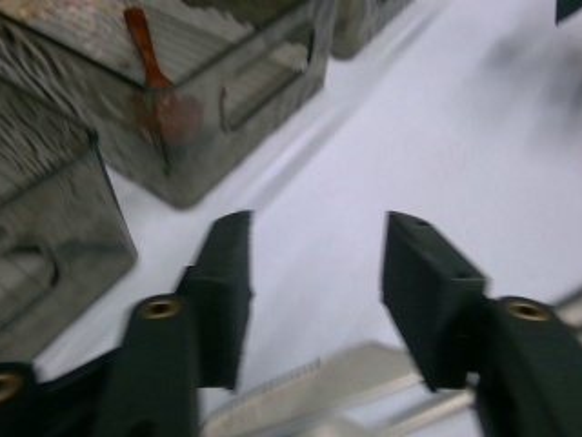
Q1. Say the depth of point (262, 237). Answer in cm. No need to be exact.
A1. It's 21 cm away.

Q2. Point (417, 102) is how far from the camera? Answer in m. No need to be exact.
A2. The camera is 0.28 m from point (417, 102).

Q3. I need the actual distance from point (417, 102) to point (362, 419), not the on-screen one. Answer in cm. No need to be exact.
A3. 21 cm

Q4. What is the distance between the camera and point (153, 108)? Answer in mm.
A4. Around 156 mm.

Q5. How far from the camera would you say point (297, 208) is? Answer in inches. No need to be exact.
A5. Somewhere near 9 in.

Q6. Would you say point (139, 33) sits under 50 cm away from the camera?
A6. yes

